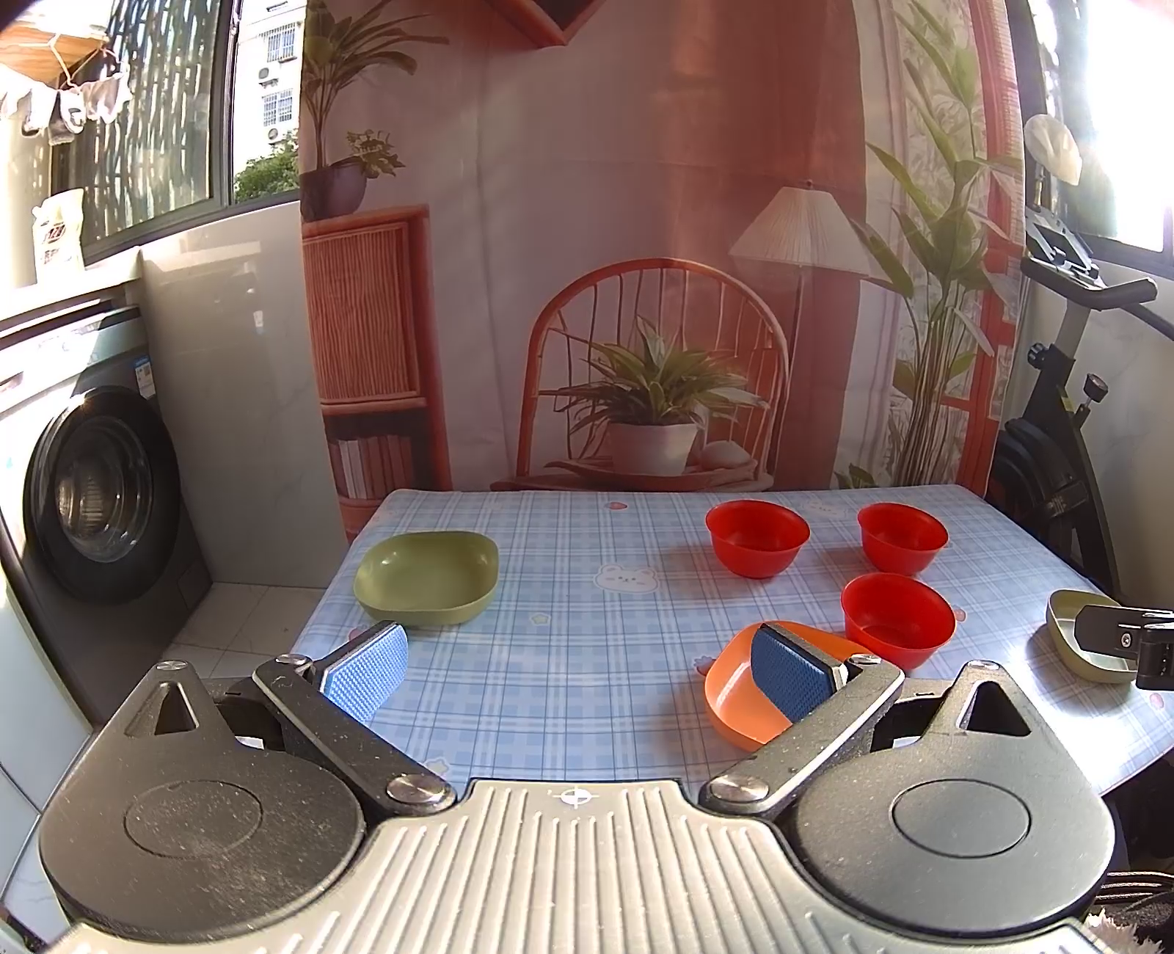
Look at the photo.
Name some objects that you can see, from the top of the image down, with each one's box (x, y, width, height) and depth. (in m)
- red bowl: [706, 499, 104, 79]; 0.628 m
- red bowl: [858, 503, 91, 72]; 0.610 m
- olive green plate: [353, 531, 146, 96]; 0.584 m
- red bowl: [841, 573, 114, 98]; 0.477 m
- orange plate: [705, 621, 164, 130]; 0.406 m

